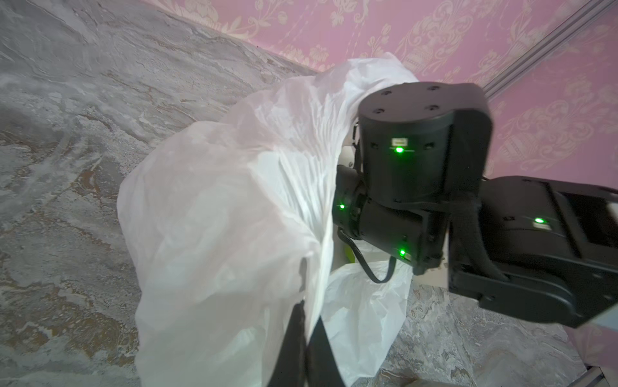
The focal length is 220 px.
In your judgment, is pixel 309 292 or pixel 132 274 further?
pixel 132 274

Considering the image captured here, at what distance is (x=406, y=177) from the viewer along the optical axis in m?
0.128

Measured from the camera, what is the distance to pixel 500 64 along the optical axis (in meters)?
0.672

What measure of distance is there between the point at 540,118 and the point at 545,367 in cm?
60.3

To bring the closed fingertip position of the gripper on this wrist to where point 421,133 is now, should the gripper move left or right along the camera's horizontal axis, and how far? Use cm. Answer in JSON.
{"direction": "right", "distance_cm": 6.0}

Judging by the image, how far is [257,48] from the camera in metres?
0.508

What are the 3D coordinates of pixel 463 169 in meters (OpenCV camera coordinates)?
(0.088, -0.011, 0.121)

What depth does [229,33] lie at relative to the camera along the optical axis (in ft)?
1.653

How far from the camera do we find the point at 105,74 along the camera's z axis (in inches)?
12.22

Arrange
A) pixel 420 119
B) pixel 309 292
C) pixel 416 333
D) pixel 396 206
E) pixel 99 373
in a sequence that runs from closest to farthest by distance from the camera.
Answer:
pixel 309 292, pixel 420 119, pixel 396 206, pixel 99 373, pixel 416 333

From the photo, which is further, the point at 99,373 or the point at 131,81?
the point at 131,81

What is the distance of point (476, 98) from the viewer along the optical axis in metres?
0.111

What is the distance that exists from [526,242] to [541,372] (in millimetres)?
526

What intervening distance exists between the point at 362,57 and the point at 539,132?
1.843 feet

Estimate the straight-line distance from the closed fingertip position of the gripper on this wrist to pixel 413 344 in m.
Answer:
0.325

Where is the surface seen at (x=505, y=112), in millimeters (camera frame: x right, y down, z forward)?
(654, -236, 709)

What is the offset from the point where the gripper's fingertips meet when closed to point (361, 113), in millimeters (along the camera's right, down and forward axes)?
(33, -93, 33)

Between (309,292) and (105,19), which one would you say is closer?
(309,292)

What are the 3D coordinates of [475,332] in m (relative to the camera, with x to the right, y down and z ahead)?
(0.302, 0.239, 0.387)

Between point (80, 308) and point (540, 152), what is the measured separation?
100.9 cm

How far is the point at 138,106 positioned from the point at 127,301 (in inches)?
9.57

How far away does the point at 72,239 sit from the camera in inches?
8.41

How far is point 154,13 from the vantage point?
16.21 inches

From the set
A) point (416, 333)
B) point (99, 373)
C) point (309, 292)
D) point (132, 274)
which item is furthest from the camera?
point (416, 333)

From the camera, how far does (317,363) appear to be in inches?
2.49

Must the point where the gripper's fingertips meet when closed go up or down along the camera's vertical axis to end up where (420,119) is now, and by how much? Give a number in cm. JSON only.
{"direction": "up", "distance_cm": 8.4}

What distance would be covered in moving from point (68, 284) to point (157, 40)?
1.246 feet
